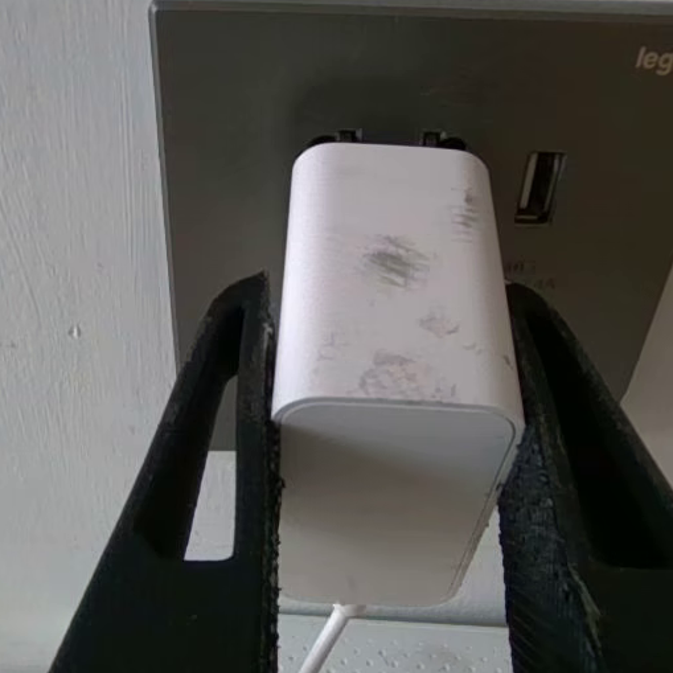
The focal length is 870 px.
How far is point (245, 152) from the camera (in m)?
0.13
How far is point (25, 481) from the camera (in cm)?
18.5
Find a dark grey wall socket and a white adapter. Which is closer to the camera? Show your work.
Dark grey wall socket: pixel (575, 89), depth ≈ 12.4 cm
White adapter: pixel (399, 417), depth ≈ 9.5 cm
Depths: 9.5 < 12.4
Closer: white adapter
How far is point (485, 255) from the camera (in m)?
0.11
